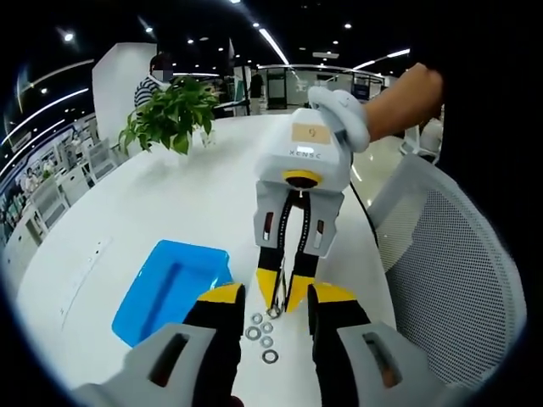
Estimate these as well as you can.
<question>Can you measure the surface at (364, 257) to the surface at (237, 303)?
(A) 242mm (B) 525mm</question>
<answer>(A)</answer>
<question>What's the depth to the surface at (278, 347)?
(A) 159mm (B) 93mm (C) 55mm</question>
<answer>(A)</answer>
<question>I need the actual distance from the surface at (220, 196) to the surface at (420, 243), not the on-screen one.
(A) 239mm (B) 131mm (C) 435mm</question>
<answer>(C)</answer>
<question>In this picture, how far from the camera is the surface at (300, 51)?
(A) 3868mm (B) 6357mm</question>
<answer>(A)</answer>
